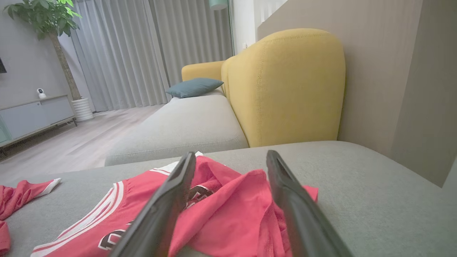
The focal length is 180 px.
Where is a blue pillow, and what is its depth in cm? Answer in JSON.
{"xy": [192, 87], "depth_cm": 168.5}
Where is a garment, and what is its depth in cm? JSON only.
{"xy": [230, 222], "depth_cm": 23.3}
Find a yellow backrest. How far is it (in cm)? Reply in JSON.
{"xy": [284, 74], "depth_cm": 52.3}
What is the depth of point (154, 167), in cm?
43.7
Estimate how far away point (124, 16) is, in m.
3.096
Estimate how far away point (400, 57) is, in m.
0.391
